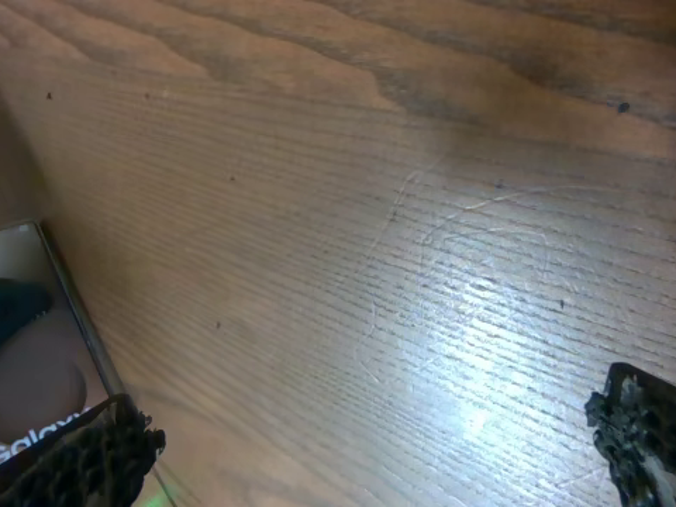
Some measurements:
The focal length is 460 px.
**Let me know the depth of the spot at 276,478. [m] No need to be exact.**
0.24 m

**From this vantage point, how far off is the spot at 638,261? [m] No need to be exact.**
0.12 m

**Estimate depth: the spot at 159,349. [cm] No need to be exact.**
26 cm

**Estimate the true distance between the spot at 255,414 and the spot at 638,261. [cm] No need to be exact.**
18 cm

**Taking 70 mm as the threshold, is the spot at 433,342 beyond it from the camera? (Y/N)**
Y

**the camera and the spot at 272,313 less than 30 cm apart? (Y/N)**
Y

